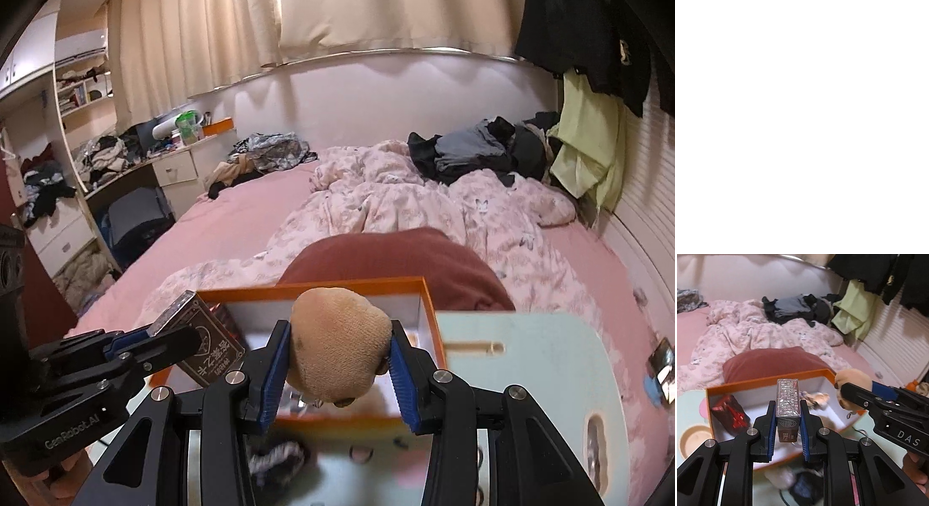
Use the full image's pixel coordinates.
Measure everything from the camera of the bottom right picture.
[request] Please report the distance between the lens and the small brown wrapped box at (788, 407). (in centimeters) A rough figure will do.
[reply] 10 cm
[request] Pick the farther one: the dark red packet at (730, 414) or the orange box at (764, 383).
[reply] The orange box
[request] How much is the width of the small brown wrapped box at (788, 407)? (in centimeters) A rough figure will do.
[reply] 2 cm
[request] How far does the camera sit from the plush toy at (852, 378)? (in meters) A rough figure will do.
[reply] 0.15 m
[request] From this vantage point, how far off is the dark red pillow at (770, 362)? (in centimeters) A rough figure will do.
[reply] 34 cm
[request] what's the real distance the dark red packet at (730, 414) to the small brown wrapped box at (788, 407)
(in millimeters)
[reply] 113 mm
